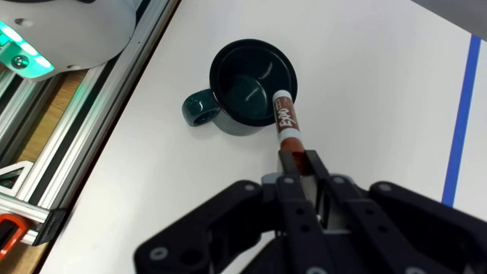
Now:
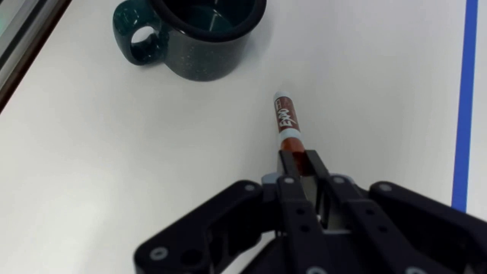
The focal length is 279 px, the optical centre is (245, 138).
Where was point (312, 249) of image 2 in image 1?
on the gripper
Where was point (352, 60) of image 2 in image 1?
[362, 117]
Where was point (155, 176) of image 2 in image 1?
hidden
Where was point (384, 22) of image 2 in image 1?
[392, 82]
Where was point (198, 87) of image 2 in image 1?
[237, 141]
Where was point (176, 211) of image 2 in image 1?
hidden
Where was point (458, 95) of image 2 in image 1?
[451, 147]
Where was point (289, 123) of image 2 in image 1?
moved
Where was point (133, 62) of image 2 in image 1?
[192, 125]
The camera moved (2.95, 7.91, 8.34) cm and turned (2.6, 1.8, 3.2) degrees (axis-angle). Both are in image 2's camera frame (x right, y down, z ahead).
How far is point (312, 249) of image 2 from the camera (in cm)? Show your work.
Match in image 1: it moves with the camera, so can't triangulate
Estimated depth ≈ 7.7 cm
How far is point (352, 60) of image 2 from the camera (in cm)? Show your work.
Match in image 1: (362, 117)
Lens distortion: small
Without the rotation = (362, 117) rotated by (-2.6, -1.8, -3.2) degrees = (351, 124)
Disparity in y = 124 - 60 = 64 px
Pixels from centre = 124 - 138 = -14 px
Depth = (focal length × move down - pixels from centre × move ahead) / disparity = (279 × 7.91 - (-14) × 8.34) / 64 = (2206.89 - (-116.76)) / 64 = 2323.65 / 64 = 36.3 cm
